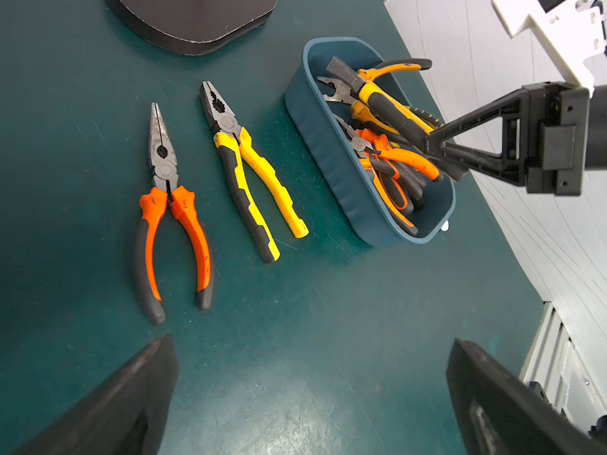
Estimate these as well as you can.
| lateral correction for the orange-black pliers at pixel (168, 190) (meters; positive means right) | -0.11 |
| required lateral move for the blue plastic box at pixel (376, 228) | right |
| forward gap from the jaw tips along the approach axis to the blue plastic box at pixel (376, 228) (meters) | 0.20 |
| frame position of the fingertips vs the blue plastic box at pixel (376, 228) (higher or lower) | lower |
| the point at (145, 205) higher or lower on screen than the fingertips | higher |
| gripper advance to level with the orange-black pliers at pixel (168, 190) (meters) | 0.14 |
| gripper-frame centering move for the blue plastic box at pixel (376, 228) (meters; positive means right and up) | (0.07, -0.08) |
